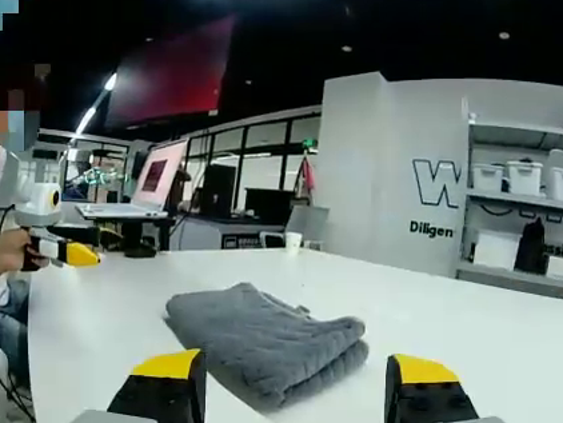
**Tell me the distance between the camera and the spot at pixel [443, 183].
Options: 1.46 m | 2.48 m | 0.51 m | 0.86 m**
2.48 m

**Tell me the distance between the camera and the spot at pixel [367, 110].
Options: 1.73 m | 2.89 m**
2.89 m

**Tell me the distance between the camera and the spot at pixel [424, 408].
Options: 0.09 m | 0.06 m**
0.06 m

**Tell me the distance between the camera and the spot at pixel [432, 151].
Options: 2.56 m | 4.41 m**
2.56 m

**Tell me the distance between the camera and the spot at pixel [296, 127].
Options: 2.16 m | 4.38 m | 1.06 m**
4.38 m

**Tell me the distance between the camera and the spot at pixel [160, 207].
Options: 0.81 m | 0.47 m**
0.81 m

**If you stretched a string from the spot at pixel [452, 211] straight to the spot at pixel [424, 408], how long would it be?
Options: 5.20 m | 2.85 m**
2.85 m

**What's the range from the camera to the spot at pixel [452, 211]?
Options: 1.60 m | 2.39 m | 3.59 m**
2.39 m

